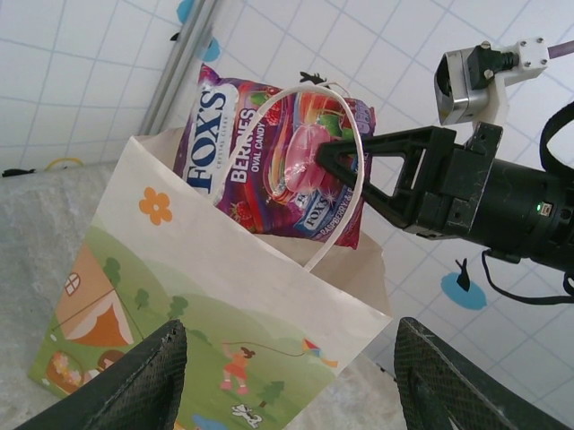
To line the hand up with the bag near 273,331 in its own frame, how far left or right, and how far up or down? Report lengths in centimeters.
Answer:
The gripper should go 1.0 centimetres left and 10.4 centimetres down.
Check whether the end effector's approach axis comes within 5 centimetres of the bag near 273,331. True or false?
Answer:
False
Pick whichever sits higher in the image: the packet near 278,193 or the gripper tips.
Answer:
In the image, the packet near 278,193 appears higher than the gripper tips.
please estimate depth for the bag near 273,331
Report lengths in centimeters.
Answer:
I'd estimate 23.6 centimetres.
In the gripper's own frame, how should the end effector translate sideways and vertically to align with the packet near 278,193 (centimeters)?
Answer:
Go 0.7 centimetres left and 2.7 centimetres down.
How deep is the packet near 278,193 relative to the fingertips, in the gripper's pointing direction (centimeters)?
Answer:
15.9 centimetres along the approach axis.
